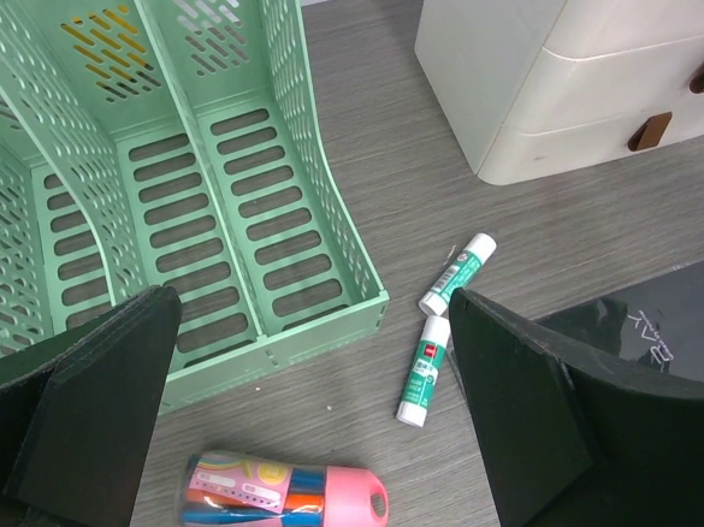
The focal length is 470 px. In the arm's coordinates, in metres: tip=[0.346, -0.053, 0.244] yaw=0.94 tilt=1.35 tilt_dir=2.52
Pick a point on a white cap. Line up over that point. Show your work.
White cap: at (412, 413)
Where the gripper would land: (327, 402)
Offset right in the image ≈ 0.059 m
Offset up in the image ≈ -0.010 m
Image right, in the arm's axes = (cos(yaw), sin(yaw)) = (cos(0.94), sin(0.94)) = (0.590, 0.808)
Image up, in the arm's axes = (-sin(yaw), cos(yaw)) = (-0.808, 0.590)
Move = offset right × image right + offset up × image up = 0.059 × (0.590, 0.808) + (-0.010) × (-0.808, 0.590) = (0.043, 0.042) m
Target = tip + move = (0.346, -0.053) + (0.043, 0.042) = (0.389, -0.011) m
Length of the move = √(0.043² + 0.042²) = 0.060 m
Lined up before moving (within 0.02 m)? 0.060 ≥ 0.02, so no
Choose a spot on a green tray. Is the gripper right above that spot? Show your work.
Green tray: at (128, 132)
Where the gripper would land: (327, 402)
Offset right in the image ≈ -0.183 m
Offset up in the image ≈ 0.239 m
Image right, in the arm's axes = (cos(yaw), sin(yaw)) = (cos(0.94), sin(0.94)) = (0.590, 0.808)
Image up, in the arm's axes = (-sin(yaw), cos(yaw)) = (-0.808, 0.590)
Move = offset right × image right + offset up × image up = -0.183 × (0.590, 0.808) + 0.239 × (-0.808, 0.590) = (-0.301, -0.007) m
Target = tip + move = (0.346, -0.053) + (-0.301, -0.007) = (0.045, -0.060) m
Length of the move = √((-0.301)² + (-0.007)²) = 0.301 m
Lined up (within 0.02 m)? 0.301 ≥ 0.02, so no
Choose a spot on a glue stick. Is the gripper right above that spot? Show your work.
Glue stick: at (481, 247)
Where the gripper would land: (327, 402)
Offset right in the image ≈ 0.126 m
Offset up in the image ≈ 0.116 m
Image right, in the arm's axes = (cos(yaw), sin(yaw)) = (cos(0.94), sin(0.94)) = (0.590, 0.808)
Image up, in the arm's axes = (-sin(yaw), cos(yaw)) = (-0.808, 0.590)
Move = offset right × image right + offset up × image up = 0.126 × (0.590, 0.808) + 0.116 × (-0.808, 0.590) = (-0.019, 0.170) m
Target = tip + move = (0.346, -0.053) + (-0.019, 0.170) = (0.327, 0.117) m
Length of the move = √((-0.019)² + 0.170²) = 0.171 m
Lined up (within 0.02 m)? 0.171 ≥ 0.02, so no
